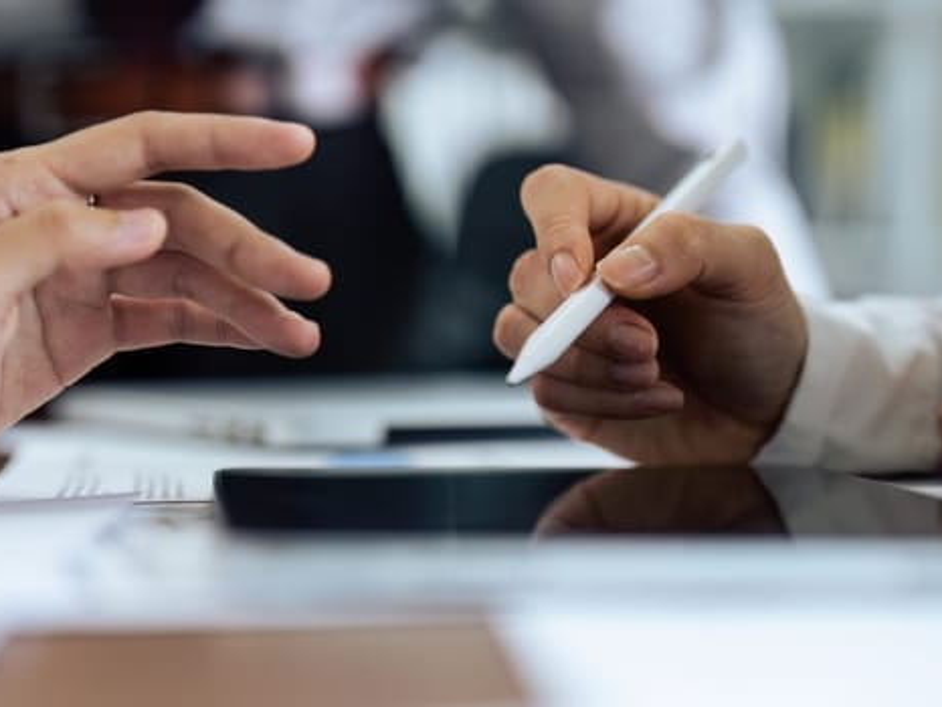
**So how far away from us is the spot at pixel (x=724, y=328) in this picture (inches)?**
About 31.8 in.

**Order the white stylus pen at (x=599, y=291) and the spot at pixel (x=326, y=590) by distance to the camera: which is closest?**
The spot at pixel (x=326, y=590).

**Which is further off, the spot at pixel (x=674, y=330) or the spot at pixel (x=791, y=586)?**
The spot at pixel (x=674, y=330).

